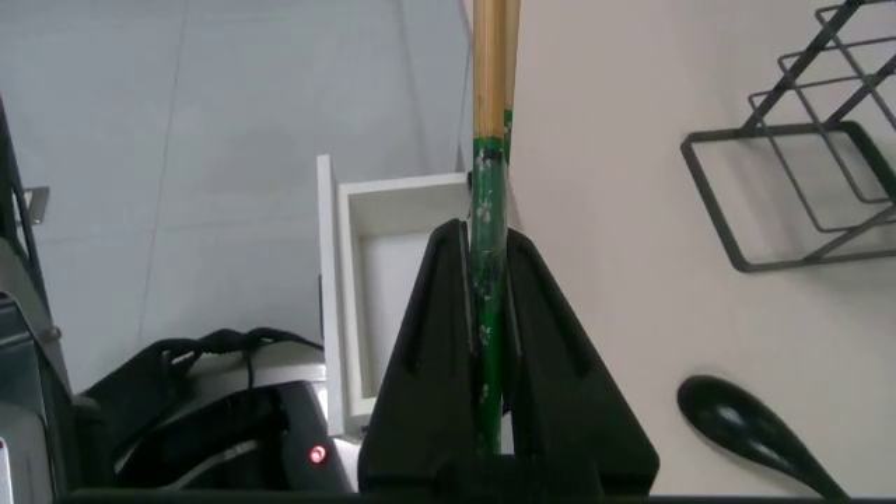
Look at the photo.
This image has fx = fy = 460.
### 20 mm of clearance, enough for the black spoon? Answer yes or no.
no

